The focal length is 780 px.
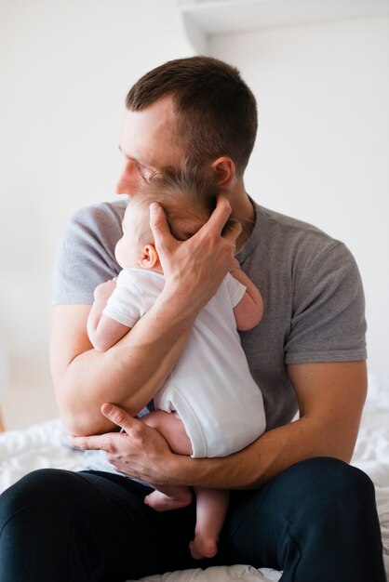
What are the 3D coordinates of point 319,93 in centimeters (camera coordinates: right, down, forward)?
(44, -70, 276)

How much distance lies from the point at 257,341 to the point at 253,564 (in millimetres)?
375

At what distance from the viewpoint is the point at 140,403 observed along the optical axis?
47.1 inches

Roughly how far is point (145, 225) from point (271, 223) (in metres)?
0.37

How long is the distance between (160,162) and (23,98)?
210 centimetres

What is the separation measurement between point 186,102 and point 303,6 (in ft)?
4.48

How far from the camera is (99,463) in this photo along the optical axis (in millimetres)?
1403

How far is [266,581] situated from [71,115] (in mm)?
2419

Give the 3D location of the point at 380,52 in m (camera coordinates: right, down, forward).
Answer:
(0.63, -0.81, 2.66)

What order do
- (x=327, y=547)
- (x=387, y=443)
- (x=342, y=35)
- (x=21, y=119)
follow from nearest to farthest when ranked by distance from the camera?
(x=327, y=547) < (x=387, y=443) < (x=342, y=35) < (x=21, y=119)

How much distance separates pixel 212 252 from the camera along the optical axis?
1.21m

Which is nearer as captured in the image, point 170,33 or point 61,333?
point 61,333

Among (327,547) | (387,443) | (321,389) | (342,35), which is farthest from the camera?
(342,35)

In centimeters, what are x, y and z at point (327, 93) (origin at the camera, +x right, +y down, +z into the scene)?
(47, -69, 275)

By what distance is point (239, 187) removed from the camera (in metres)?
1.51

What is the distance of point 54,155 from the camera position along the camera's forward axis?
3.26 metres

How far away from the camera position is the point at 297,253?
1.44 metres

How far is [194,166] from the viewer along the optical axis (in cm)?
135

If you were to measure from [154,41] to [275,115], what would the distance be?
23.3 inches

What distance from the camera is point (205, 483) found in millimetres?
1193

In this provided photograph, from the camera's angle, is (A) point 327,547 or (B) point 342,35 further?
(B) point 342,35

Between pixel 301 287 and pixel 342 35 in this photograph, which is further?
pixel 342 35

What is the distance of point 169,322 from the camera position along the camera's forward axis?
1160 mm
